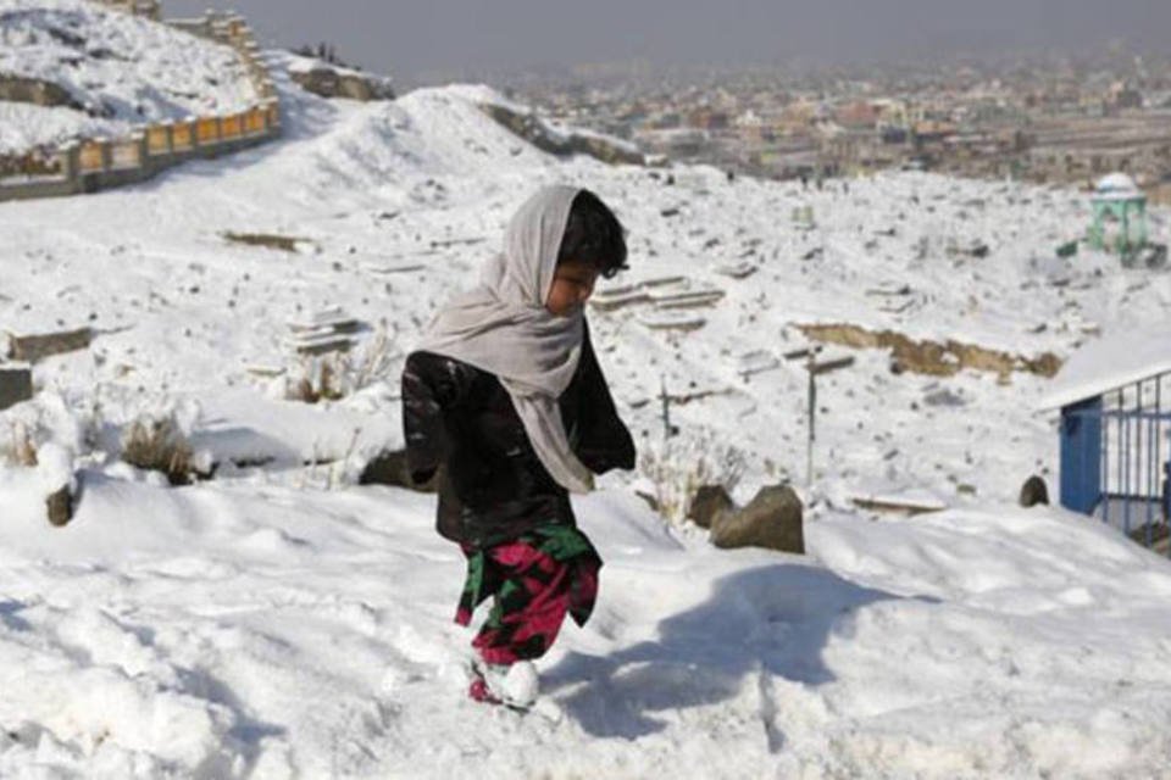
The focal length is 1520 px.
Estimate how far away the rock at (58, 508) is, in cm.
496.1
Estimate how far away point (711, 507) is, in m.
6.258
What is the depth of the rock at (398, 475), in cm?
625.0
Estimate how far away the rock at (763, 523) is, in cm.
527.3
